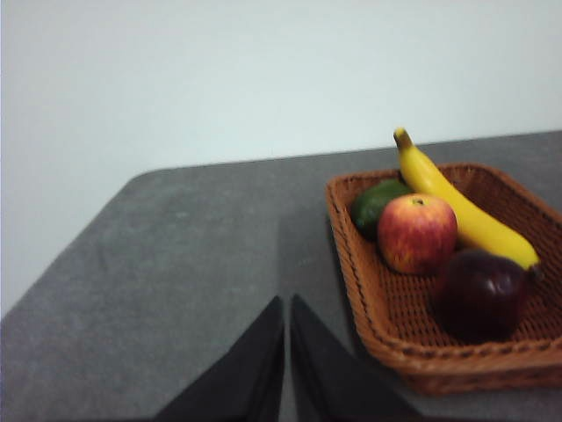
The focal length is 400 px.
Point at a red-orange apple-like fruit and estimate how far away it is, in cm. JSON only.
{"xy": [418, 221], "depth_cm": 34.0}
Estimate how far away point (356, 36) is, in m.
0.659
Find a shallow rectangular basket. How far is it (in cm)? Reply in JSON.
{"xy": [399, 330], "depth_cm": 31.3}
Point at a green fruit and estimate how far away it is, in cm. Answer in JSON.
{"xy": [367, 206], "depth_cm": 41.2}
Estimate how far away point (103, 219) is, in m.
0.572
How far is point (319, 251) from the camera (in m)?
0.445
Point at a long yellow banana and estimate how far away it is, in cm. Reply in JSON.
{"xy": [480, 230], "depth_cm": 36.1}
